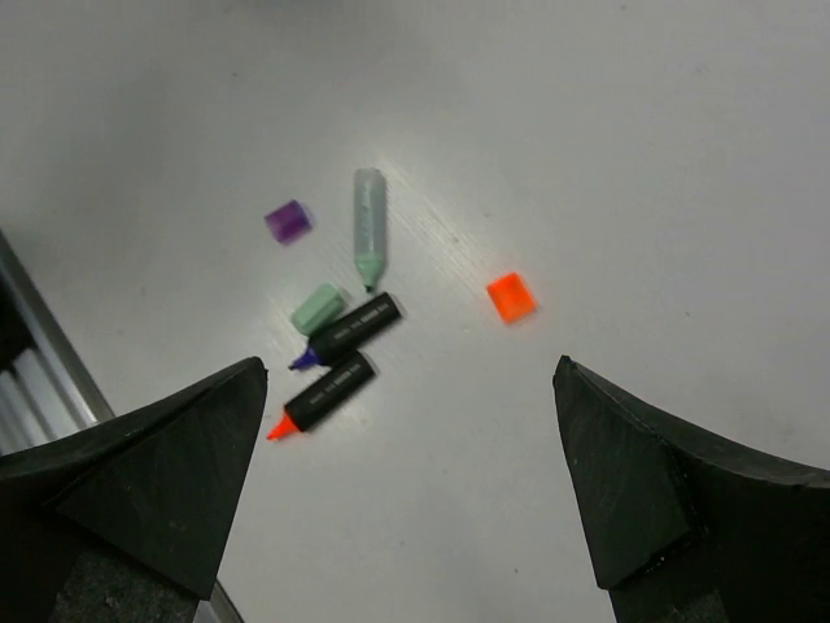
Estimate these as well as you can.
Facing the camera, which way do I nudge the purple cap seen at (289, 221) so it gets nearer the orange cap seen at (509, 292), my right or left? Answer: left
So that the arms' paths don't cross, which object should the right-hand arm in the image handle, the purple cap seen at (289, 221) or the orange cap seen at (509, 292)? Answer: the orange cap
